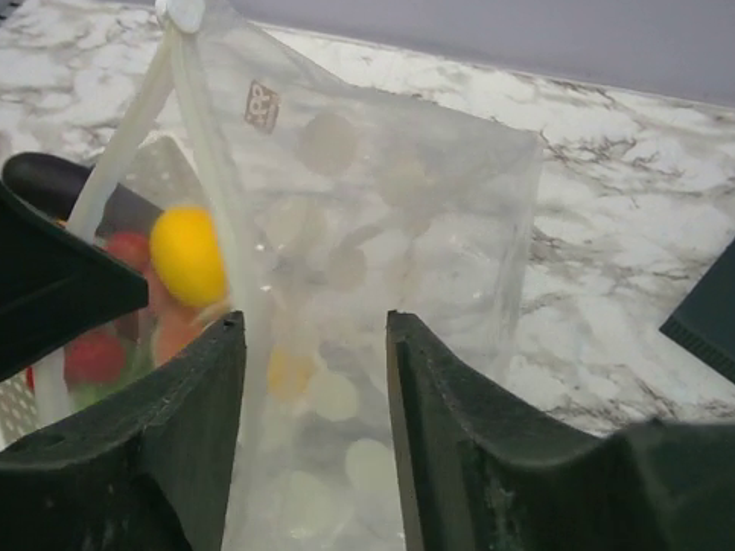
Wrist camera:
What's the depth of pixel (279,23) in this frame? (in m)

~0.738 metres

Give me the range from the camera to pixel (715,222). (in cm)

~56.8 centimetres

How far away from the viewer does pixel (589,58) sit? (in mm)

~659 millimetres

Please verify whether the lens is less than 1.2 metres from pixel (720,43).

Yes

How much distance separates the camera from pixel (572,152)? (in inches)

~24.2 inches

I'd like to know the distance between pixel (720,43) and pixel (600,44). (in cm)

~11.3 centimetres

